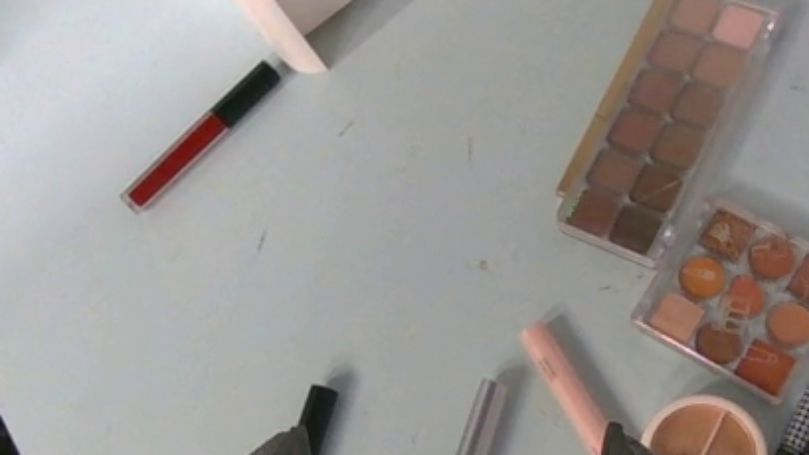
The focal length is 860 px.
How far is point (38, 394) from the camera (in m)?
0.443
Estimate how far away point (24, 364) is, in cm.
45.0
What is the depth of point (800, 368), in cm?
34.6
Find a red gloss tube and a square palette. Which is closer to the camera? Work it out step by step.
Red gloss tube: pixel (246, 95), depth ≈ 43.7 cm
Square palette: pixel (740, 299), depth ≈ 35.4 cm
Comparison: 35.4 < 43.7
Closer to the camera: square palette
